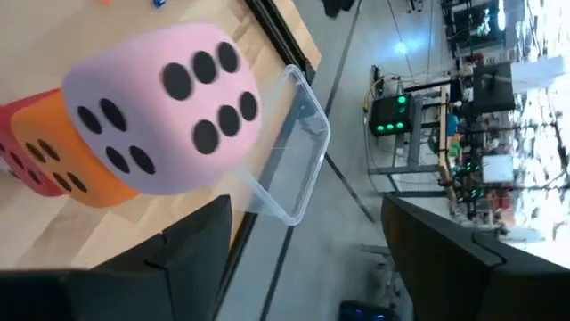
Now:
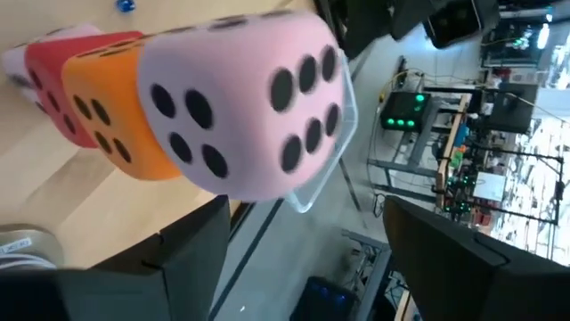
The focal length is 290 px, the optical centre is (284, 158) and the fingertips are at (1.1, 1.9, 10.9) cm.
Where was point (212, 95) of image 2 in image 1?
[117, 98]
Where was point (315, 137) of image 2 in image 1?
[234, 123]
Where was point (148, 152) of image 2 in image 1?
[99, 177]
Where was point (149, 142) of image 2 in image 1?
[97, 167]
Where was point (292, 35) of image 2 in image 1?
[179, 37]
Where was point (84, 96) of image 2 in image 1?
[32, 141]
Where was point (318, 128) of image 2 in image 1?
[234, 114]
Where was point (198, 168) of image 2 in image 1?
[135, 173]
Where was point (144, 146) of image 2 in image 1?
[94, 173]
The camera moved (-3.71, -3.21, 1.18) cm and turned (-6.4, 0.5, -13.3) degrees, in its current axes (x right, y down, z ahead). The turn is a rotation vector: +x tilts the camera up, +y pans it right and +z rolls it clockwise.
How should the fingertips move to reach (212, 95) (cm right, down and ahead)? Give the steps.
Same point in image 1: (117, 98)
Lens distortion: small
With the camera's turn undone = (117, 98) rotated by (6.4, -0.5, 13.3) degrees = (130, 24)
Disparity in x = 130 − 212 = -82 px
Pixels from centre = 130 − 284 = -154 px
Depth = (focal length × move right − pixels from centre × move ahead) / disparity = (290 × (-3.71) − (-154) × 1.18) / (-82) = (-1075.9 − (-181.72)) / (-82) = -894.18 / (-82) = 10.9 cm
Right of the camera = (x − centre x) × depth / focal length = (212 − 284) × 10.9 / 290 = -2.7 cm
Down from the camera = (y − centre y) × depth / focal length = (95 − 158) × 10.9 / 290 = -2.4 cm
From the fingertips = (right, down, depth) − fingertips = (-2.7, -2.4, 10.9) − (1.1, 1.9, 10.9) = (-3.8, -4.3, 0.0) cm
Between the fingers? no
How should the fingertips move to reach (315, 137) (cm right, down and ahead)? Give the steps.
Same point in image 1: (234, 123)
Lens distortion: small
With the camera's turn undone = (234, 123) rotated by (6.4, -0.5, 13.3) degrees = (244, 79)
Disparity in x = 244 − 315 = -71 px
Pixels from centre = 244 − 284 = -40 px
Depth = (focal length × move right − pixels from centre × move ahead) / disparity = (290 × (-3.71) − (-40) × 1.18) / (-71) = (-1075.9 − (-47.2)) / (-71) = -1028.7 / (-71) = 14.5 cm
Right of the camera = (x − centre x) × depth / focal length = (315 − 284) × 14.5 / 290 = 1.6 cm
Down from the camera = (y − centre y) × depth / focal length = (137 − 158) × 14.5 / 290 = -1.1 cm
From the fingertips = (right, down, depth) − fingertips = (1.6, -1.1, 14.5) − (1.1, 1.9, 10.9) = (0.5, -3.0, 3.6) cm
Between the fingers? no
